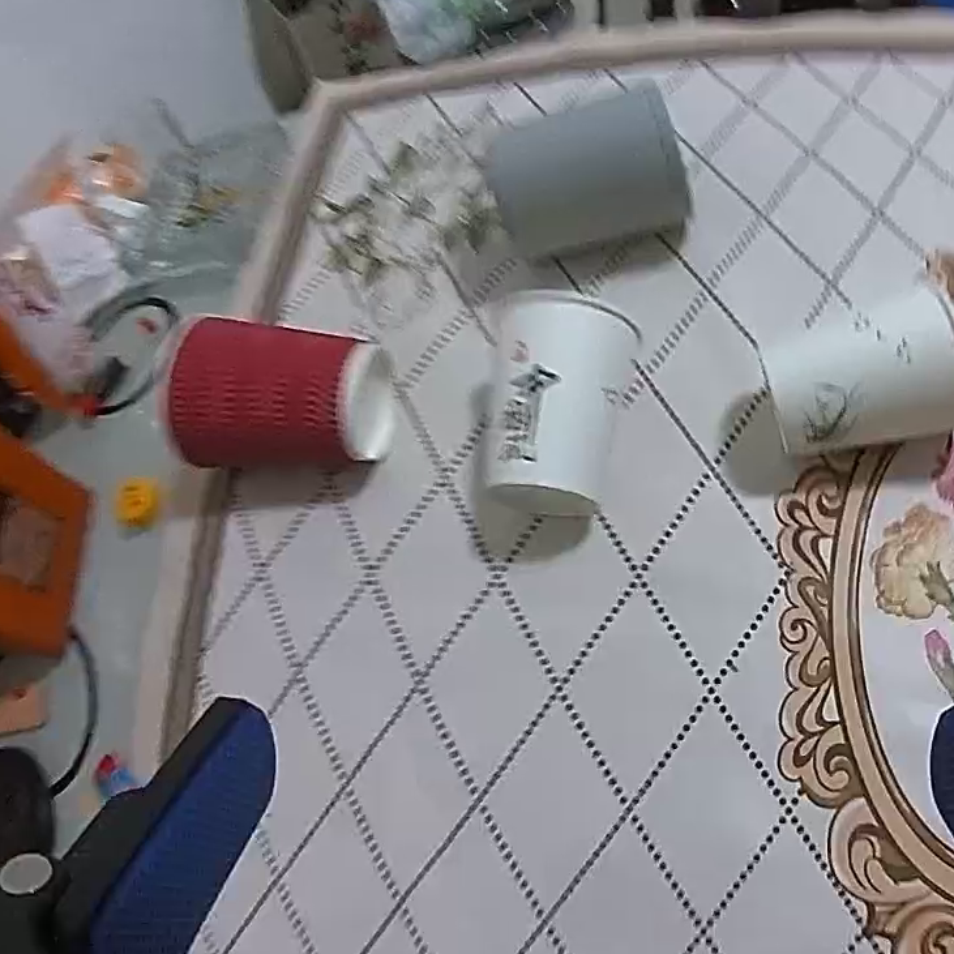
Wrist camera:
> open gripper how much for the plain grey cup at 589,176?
roughly 10.0 cm
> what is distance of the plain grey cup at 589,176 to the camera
roughly 39.2 cm
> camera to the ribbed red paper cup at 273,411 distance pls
roughly 36.8 cm
